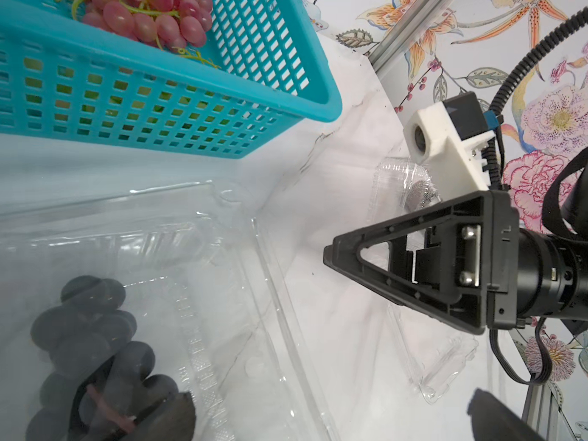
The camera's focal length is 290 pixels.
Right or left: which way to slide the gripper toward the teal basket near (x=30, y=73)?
left

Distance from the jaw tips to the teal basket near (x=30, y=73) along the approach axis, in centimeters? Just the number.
9

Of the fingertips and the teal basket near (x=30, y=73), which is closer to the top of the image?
the teal basket near (x=30, y=73)

